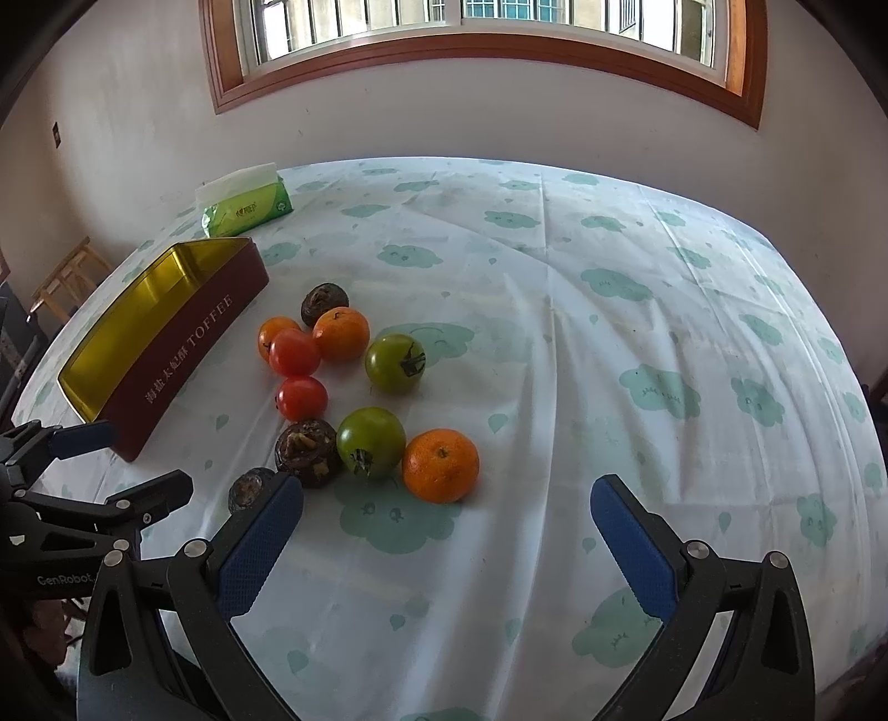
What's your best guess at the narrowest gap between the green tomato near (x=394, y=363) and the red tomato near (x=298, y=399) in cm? 2.7 cm
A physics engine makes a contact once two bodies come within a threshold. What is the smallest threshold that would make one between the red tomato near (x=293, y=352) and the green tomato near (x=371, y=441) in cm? 5.6 cm
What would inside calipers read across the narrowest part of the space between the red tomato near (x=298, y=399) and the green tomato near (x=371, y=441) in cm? 3.3 cm
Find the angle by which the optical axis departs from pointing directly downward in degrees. 41°
